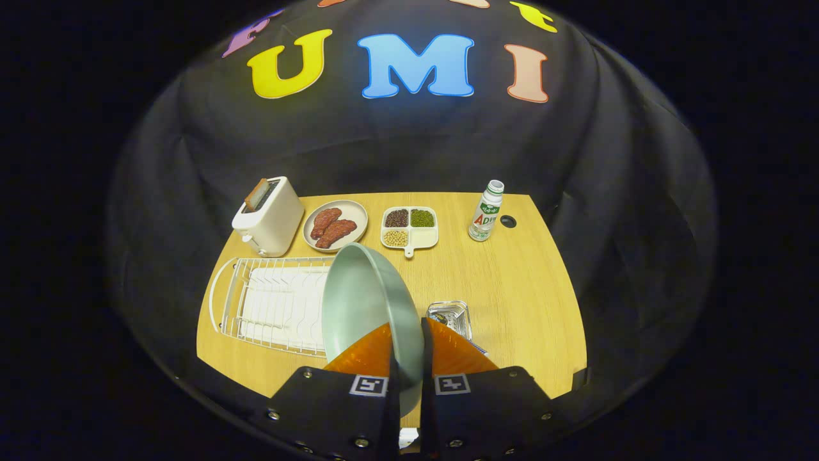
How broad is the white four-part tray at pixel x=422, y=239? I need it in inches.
6.2in
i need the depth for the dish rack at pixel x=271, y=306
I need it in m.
0.404m
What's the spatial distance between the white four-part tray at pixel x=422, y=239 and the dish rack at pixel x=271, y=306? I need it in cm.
44.9cm
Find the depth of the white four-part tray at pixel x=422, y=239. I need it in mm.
560mm
